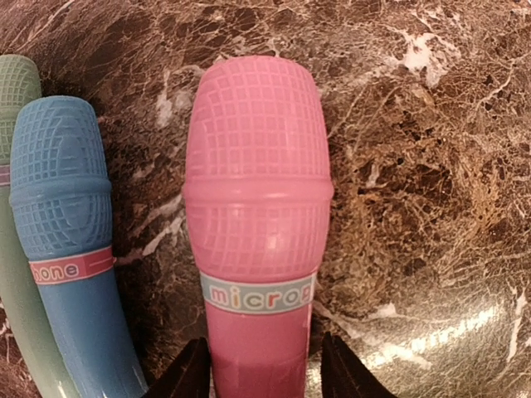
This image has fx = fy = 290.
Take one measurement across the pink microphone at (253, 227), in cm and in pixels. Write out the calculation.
Physical size ≈ 3.7 cm
Edge pixels: (188, 227), (328, 227)
Size in pixels = 328 − 188 = 140 px
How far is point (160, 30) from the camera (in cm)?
11.7
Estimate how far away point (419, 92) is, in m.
0.102
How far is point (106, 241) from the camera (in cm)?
9.9
